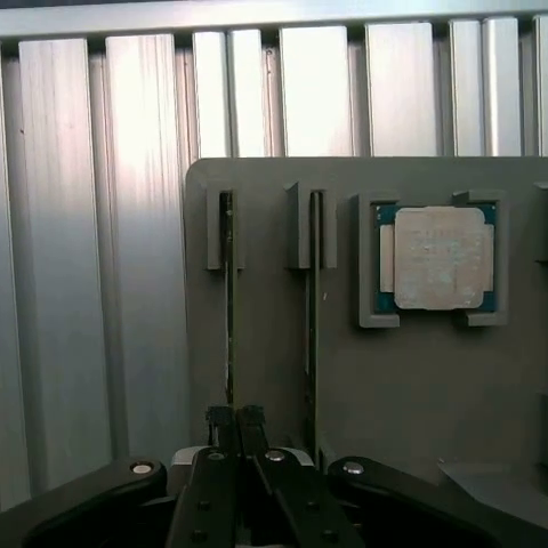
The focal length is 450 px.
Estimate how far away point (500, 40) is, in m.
0.21
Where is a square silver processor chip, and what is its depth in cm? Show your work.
Location: (444, 244)
Opposite edges: (442, 207), (442, 309)
Size in pixels = 309 - 207 = 102 px
True size: about 4.3 cm
Depth = focal length * true size / size in pixels = 450 * 4.3 / 102 = 19.0 cm
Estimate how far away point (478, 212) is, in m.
0.19
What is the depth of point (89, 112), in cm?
20.7
